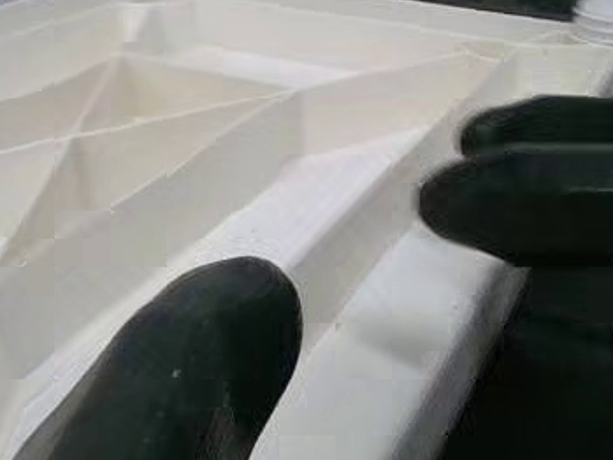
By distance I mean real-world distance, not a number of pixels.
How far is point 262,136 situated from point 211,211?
4.3 cm

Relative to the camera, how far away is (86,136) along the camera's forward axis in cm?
27.3

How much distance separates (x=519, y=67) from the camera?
1.137ft

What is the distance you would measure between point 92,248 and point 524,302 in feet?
0.452

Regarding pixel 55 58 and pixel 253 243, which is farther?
pixel 55 58

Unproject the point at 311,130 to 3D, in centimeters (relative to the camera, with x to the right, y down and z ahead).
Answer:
(0.3, -4.3, 31.5)

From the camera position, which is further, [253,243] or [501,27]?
[501,27]

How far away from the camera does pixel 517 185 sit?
0.151 meters

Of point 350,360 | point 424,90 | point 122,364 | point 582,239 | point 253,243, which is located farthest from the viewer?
point 424,90

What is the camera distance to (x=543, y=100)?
0.732 feet

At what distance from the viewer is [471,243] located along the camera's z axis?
165 millimetres

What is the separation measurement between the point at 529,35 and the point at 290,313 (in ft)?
1.092

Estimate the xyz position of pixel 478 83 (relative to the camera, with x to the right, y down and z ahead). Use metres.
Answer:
(0.077, -0.066, 0.314)

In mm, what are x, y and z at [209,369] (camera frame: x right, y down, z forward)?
(-9, 14, 73)

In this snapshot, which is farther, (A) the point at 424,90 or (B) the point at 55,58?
(B) the point at 55,58

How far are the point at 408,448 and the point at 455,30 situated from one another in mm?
285

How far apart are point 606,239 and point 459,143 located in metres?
0.092

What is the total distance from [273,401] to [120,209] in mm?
144

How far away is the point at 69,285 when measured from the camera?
8.16 inches

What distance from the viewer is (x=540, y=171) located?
0.150 m

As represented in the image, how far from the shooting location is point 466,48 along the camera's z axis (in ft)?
1.276

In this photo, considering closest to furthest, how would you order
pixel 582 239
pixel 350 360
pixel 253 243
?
pixel 582 239 < pixel 350 360 < pixel 253 243

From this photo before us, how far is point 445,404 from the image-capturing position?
0.192 m
